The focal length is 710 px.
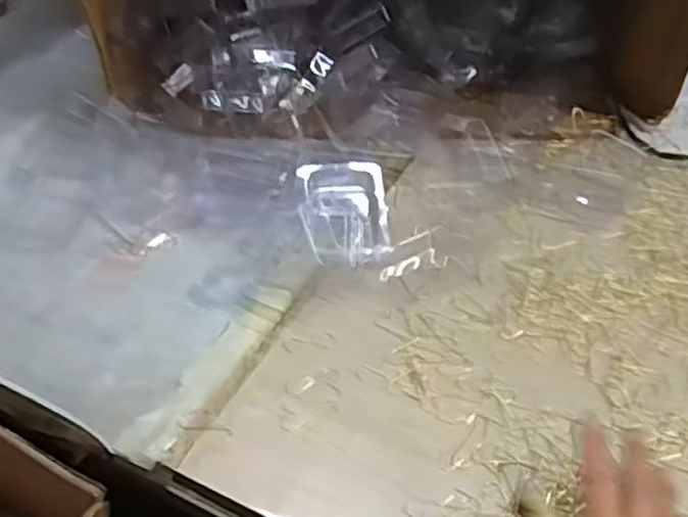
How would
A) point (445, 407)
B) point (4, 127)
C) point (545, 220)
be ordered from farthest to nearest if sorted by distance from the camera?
point (4, 127) → point (545, 220) → point (445, 407)

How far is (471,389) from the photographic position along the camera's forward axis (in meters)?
0.510

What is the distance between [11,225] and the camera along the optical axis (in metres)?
0.641

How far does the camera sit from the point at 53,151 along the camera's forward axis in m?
0.716

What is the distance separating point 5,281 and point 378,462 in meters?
0.342

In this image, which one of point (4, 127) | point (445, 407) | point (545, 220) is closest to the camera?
point (445, 407)

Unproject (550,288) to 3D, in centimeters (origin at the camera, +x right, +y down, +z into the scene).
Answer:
(17.1, 2.5, 58.7)

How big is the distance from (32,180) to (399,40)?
39.3 cm

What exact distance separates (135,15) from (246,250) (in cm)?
28.2

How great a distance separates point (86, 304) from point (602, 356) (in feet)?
1.330

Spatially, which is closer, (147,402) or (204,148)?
(147,402)

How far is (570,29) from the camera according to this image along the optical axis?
76.5 centimetres

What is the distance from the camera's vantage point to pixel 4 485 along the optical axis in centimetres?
67.7

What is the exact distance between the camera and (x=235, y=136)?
697mm

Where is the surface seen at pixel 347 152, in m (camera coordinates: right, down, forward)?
(0.003, -0.100, 0.669)

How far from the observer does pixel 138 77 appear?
73.1 cm

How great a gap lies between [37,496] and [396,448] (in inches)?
16.24

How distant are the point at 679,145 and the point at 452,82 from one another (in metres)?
0.245

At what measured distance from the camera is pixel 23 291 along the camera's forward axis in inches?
22.64

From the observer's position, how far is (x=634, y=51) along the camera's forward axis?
735mm

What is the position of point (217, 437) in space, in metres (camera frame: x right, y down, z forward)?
(-0.086, 0.123, 0.486)

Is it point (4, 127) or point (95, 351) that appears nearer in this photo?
point (95, 351)

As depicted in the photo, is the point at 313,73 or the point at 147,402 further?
the point at 313,73
